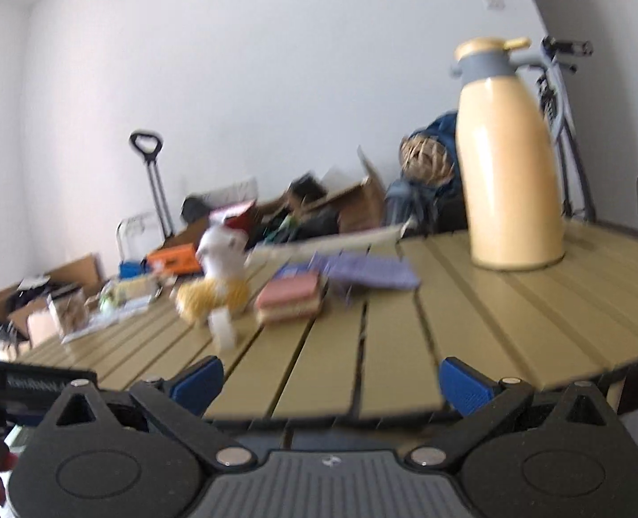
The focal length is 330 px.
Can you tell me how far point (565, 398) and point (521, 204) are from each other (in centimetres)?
35.9

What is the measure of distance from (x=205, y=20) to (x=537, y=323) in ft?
5.407

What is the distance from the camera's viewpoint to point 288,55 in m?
1.171

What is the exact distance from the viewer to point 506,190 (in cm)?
35.9

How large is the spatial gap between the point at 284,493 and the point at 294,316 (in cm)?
32.6

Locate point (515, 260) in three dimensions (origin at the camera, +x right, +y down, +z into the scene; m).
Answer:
(0.249, -0.001, 0.370)

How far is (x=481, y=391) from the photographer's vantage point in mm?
90

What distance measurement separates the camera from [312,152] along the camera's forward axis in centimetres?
124.5

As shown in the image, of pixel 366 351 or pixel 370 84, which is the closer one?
pixel 366 351

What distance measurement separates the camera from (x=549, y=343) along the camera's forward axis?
20.5 centimetres

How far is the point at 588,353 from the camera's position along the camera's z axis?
0.173 metres

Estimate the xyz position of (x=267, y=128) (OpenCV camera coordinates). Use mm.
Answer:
(-209, -523, 1250)

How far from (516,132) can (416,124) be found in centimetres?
90.7

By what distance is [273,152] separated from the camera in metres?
1.266

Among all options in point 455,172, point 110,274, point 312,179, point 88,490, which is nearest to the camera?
point 88,490

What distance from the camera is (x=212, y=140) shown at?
1289 millimetres

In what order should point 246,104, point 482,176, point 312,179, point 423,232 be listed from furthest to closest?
1. point 246,104
2. point 312,179
3. point 423,232
4. point 482,176

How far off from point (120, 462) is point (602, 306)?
1.153 feet

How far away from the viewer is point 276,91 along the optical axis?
1211mm

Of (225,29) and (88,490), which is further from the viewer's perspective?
(225,29)

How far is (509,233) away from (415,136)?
826 mm

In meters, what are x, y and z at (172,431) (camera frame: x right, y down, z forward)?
(-0.033, 0.037, 0.060)

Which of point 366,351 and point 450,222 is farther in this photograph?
point 450,222
